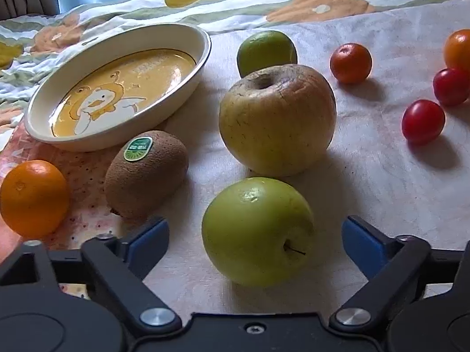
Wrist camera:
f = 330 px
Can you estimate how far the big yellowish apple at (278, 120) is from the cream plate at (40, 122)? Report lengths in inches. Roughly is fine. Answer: about 10 inches
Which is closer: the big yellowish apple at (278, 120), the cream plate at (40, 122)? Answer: the big yellowish apple
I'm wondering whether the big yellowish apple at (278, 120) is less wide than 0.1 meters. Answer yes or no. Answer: yes
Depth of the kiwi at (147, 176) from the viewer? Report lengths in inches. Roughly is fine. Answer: about 8 inches
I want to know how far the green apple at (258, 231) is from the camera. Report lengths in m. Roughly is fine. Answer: about 0.14 meters
